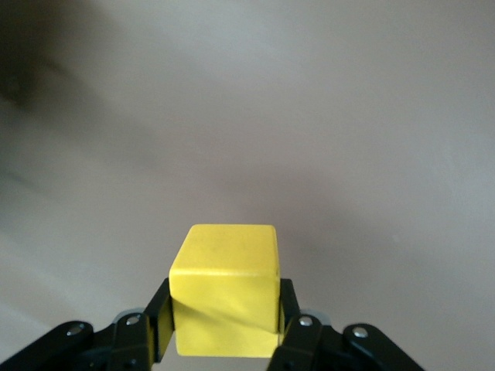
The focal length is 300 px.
The picture puts the yellow block at a depth of 12.7 centimeters.
In reality, the yellow block is 4.7 centimeters wide.
